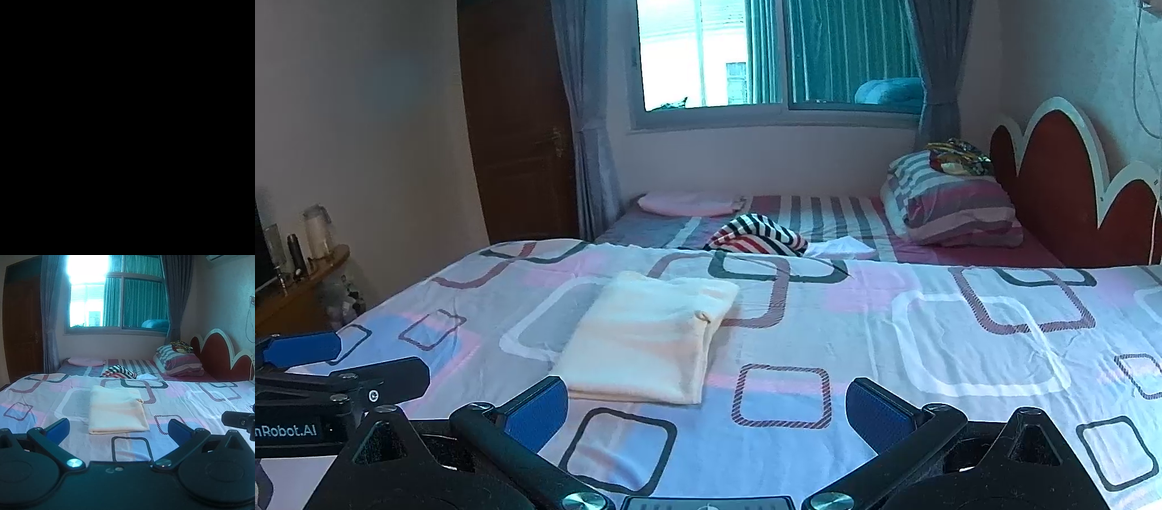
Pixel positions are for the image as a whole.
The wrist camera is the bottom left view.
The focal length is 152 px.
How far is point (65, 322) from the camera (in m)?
2.05
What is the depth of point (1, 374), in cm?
205.7
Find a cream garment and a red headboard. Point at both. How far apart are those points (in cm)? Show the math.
Cream garment: at (116, 411), depth ≈ 49.7 cm
Red headboard: at (223, 356), depth ≈ 141.9 cm
Offset across the image ≈ 126.3 cm
Depth offset = 141.9 - 49.7 = 92.2 cm
Total distance = √(offset across the image² + depth offset²) = √(126.3² + 92.2²) = 156.4 cm
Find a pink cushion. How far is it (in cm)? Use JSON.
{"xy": [86, 361], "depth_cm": 194.9}
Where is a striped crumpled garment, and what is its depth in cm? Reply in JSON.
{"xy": [120, 371], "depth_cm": 127.6}
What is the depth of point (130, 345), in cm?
219.8
